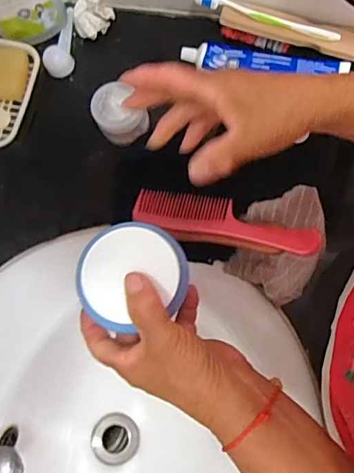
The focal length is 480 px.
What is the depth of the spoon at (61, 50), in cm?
61.5
